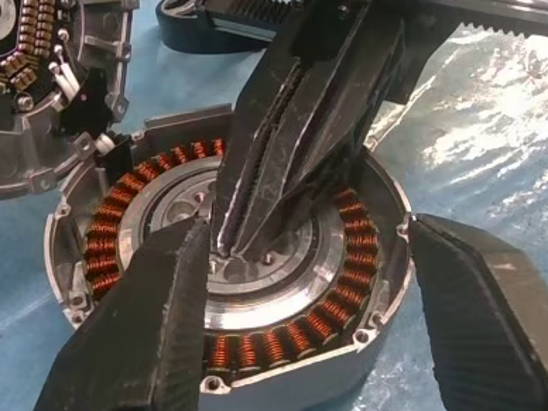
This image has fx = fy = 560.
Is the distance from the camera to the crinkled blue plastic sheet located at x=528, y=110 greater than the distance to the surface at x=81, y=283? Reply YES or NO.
YES
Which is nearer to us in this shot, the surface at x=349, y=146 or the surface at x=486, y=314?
The surface at x=486, y=314 is closest.
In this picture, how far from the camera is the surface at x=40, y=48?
I'd say 14.1 cm.
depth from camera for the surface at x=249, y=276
Maybe 13.8 cm.
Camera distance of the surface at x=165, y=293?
Looks like 7.5 cm.
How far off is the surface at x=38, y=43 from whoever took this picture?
It's roughly 14.1 cm from the lens.
